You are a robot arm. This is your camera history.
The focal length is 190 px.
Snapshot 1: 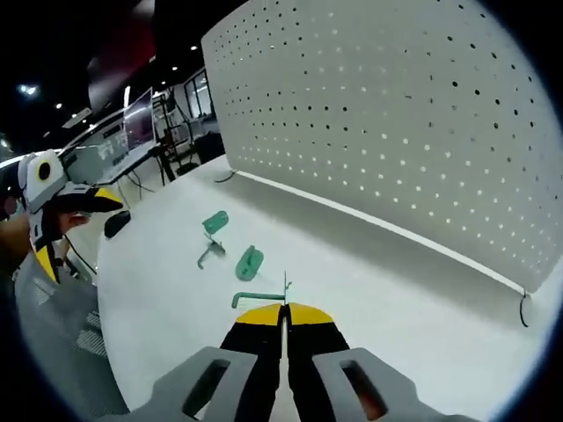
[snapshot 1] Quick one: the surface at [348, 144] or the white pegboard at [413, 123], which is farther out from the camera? The surface at [348, 144]
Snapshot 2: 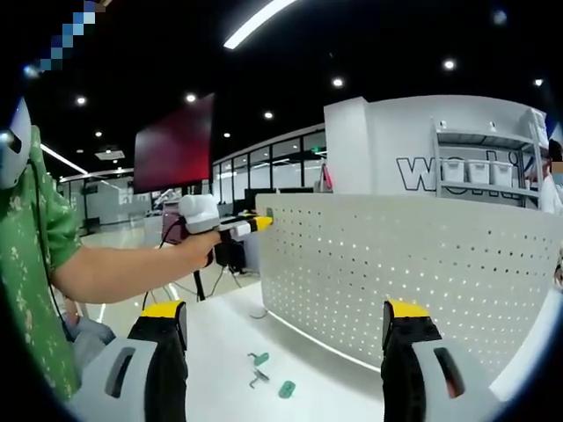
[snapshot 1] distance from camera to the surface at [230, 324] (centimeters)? 16.2 centimeters
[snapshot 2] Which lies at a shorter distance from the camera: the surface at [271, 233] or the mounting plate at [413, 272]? The mounting plate at [413, 272]
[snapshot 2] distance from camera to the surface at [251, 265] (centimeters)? 261.4 centimeters
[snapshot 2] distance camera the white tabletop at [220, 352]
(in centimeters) 35.5 centimeters
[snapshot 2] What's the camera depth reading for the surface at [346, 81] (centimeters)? 226.9 centimeters
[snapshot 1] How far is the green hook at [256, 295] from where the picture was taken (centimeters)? 18.7 centimeters
